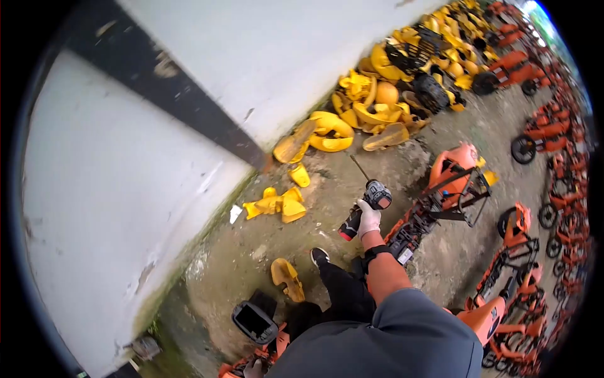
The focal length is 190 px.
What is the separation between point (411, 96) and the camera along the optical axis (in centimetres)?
117.6

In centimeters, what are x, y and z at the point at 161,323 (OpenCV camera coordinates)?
(-156.4, 141.0, 125.3)

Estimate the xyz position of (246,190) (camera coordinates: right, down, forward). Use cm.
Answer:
(-43.1, -1.5, 134.0)

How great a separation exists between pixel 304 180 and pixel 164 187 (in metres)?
0.88

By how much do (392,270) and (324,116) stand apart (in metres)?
1.11

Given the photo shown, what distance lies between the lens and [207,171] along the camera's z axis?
79.9 cm

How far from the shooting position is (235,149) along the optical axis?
2.746 feet

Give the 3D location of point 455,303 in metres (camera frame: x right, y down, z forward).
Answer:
(1.321, 0.986, 1.113)

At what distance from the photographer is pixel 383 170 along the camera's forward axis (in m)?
1.28

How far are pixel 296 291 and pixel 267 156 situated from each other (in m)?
0.94

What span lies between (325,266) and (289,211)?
42.0 centimetres

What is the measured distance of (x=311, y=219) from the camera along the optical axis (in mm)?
1296

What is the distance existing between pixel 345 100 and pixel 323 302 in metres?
1.44

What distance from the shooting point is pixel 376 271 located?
405 mm

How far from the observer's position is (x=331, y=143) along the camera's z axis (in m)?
1.25

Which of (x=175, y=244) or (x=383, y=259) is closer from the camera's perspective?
(x=383, y=259)

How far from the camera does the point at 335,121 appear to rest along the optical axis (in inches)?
48.82

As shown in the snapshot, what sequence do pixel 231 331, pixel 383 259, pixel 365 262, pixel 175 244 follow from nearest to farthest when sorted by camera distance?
1. pixel 383 259
2. pixel 365 262
3. pixel 175 244
4. pixel 231 331

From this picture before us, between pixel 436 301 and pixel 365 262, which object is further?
pixel 436 301

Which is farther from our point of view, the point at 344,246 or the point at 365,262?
the point at 344,246

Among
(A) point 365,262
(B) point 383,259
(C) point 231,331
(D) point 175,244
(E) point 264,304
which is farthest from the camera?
(C) point 231,331

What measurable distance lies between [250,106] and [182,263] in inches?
50.54

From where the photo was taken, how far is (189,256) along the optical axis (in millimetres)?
1256
